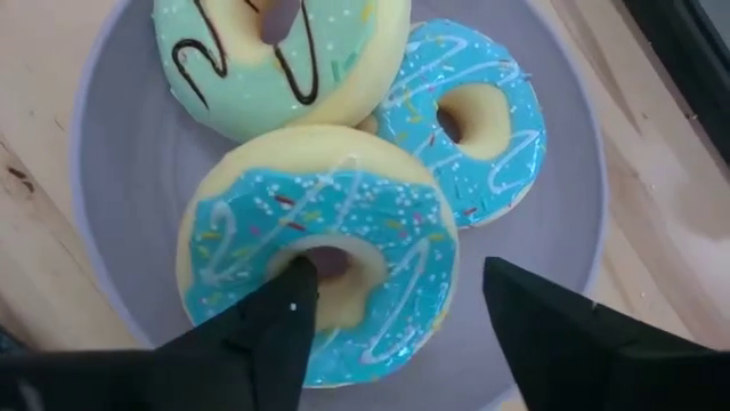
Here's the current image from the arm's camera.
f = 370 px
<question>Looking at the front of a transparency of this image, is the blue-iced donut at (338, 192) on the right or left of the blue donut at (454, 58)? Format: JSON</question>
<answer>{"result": "left"}</answer>
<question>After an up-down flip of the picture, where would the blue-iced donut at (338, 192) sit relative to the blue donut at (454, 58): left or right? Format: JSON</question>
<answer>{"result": "left"}</answer>
